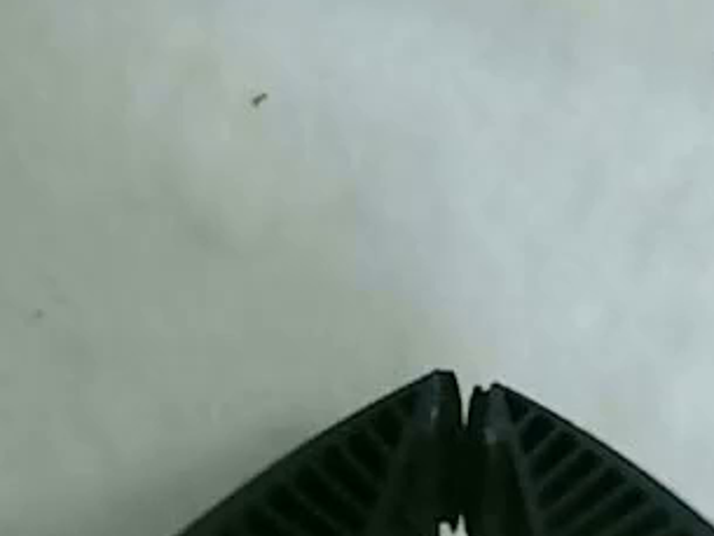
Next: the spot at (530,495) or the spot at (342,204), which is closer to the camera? spot at (530,495)
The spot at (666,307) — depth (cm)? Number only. 16.2
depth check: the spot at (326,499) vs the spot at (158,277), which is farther spot at (158,277)
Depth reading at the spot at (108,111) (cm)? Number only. 16.0
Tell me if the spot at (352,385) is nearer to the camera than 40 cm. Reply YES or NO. YES
